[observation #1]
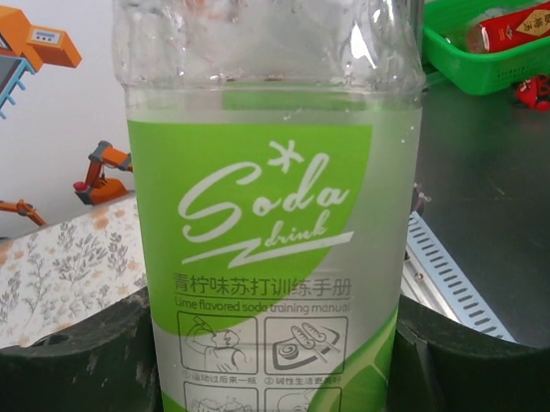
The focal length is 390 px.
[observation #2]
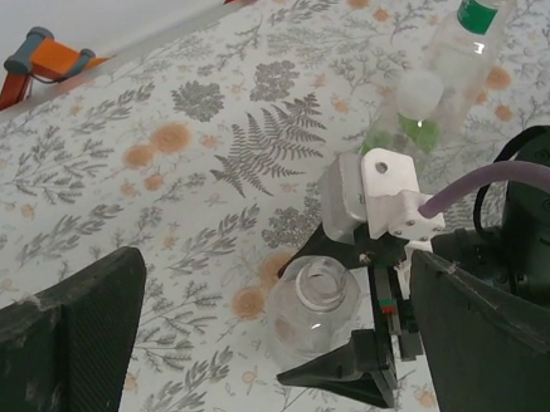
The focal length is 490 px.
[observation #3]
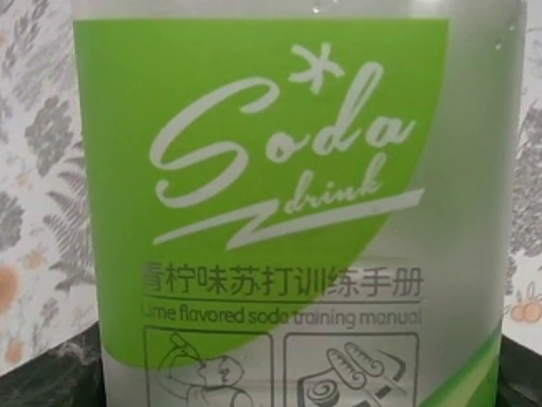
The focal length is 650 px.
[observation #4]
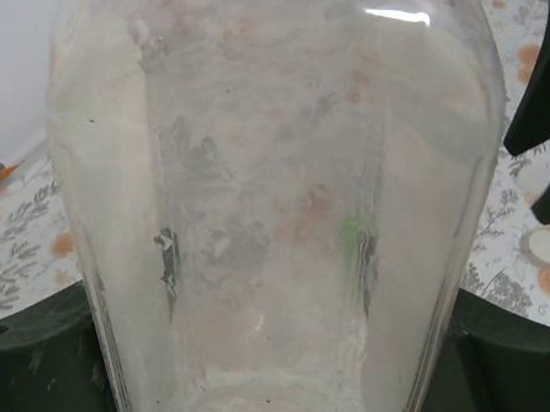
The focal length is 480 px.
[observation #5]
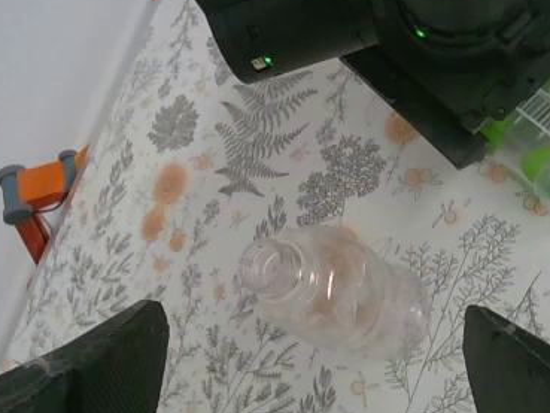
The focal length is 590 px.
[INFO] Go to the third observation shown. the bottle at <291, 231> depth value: 7.1 centimeters.
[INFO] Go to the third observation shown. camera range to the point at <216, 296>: 7.4 centimeters.
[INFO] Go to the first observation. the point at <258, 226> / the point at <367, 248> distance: 2.1 centimeters.
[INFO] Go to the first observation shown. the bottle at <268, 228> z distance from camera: 6.7 centimeters.
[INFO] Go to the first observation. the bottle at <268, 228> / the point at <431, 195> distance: 58.3 centimeters.
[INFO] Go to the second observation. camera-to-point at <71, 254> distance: 46.7 centimeters.
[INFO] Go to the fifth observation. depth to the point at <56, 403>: 9.2 centimeters.
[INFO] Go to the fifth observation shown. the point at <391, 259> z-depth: 40.6 centimeters.
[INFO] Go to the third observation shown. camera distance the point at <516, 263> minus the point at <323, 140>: 29.9 centimeters.
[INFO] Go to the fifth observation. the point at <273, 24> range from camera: 22.1 centimeters.
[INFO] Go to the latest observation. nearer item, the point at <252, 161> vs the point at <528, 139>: The point at <528, 139>.
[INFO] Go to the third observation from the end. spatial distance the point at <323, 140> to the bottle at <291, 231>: 1.1 centimeters.
